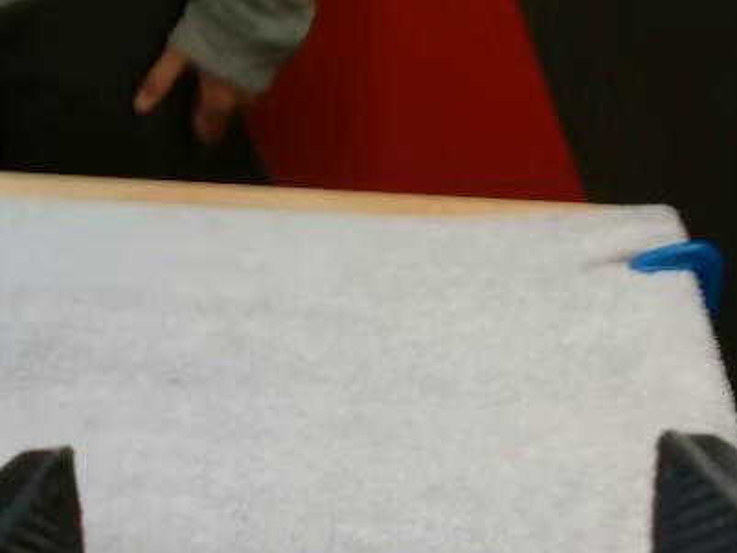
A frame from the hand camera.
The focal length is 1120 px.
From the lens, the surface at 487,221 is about 75.1 centimeters away.
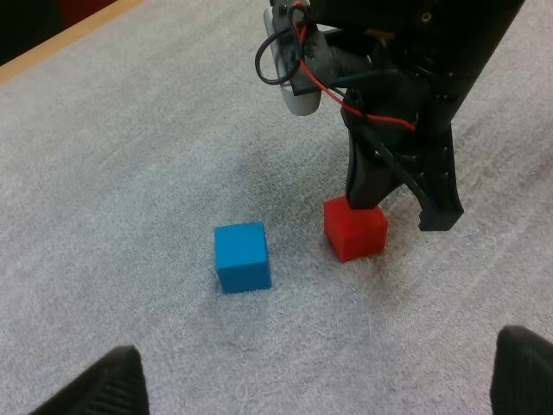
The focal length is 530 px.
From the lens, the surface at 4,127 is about 58.8 centimeters away.
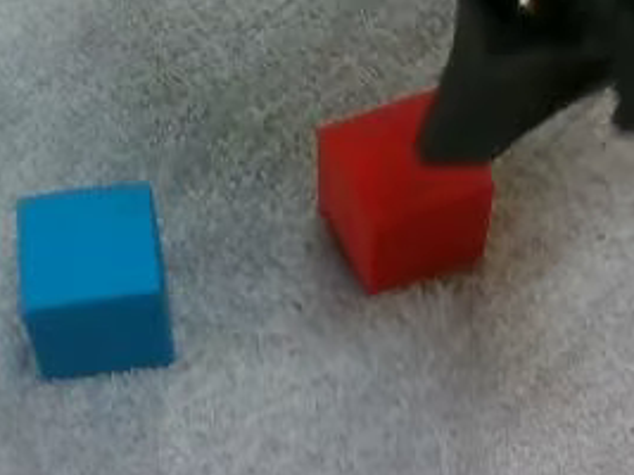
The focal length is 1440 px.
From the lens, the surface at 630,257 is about 46.2 centimeters away.
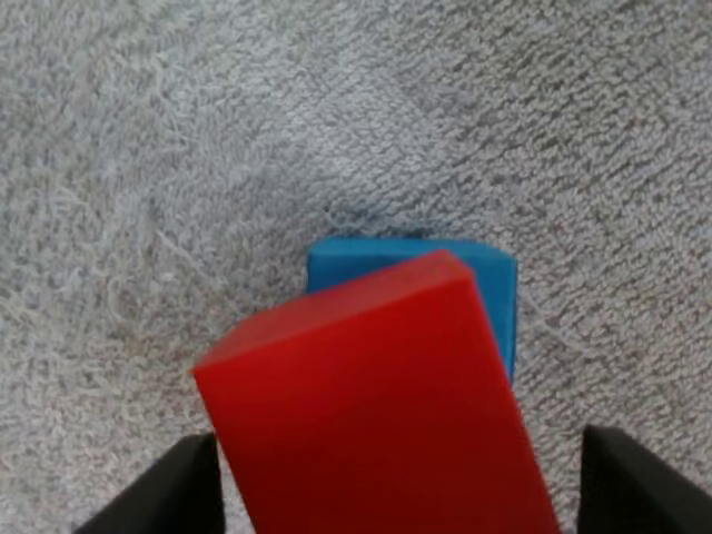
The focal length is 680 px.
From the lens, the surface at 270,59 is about 16.3 centimeters away.
